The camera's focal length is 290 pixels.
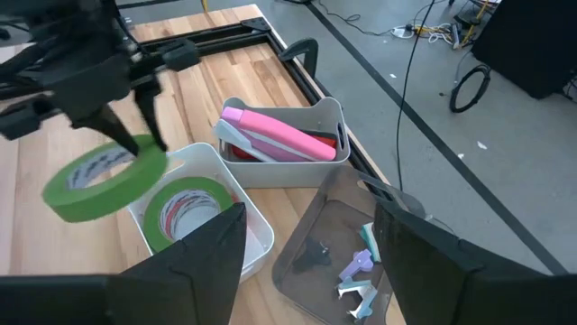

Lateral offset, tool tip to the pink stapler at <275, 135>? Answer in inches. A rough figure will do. 1 inch left
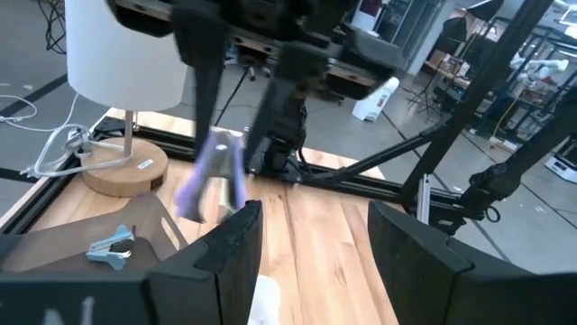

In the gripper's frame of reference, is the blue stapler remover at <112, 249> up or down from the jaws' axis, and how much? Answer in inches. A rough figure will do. 7 inches down
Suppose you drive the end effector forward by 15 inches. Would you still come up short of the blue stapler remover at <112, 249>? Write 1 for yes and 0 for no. 0
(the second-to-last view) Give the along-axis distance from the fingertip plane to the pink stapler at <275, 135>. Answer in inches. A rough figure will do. 12 inches
